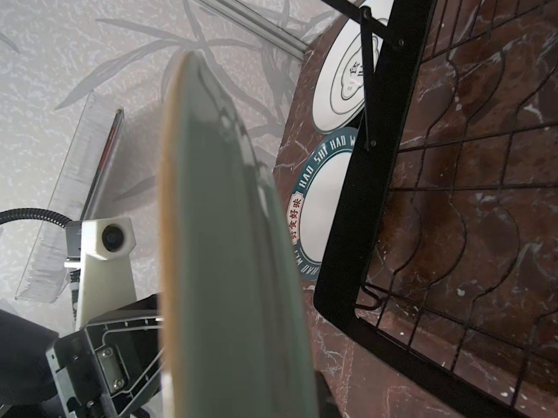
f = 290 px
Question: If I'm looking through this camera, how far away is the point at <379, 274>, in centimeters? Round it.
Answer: It's roughly 31 centimeters from the lens.

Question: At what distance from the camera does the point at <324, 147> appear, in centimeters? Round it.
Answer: It's about 45 centimeters away.

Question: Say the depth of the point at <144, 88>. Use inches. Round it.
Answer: Somewhere near 25 inches.

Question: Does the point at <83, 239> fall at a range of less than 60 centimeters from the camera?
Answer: Yes

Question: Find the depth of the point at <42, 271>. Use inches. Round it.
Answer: Looks like 23 inches.

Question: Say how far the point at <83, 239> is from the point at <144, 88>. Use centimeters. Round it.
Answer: The distance is about 51 centimeters.

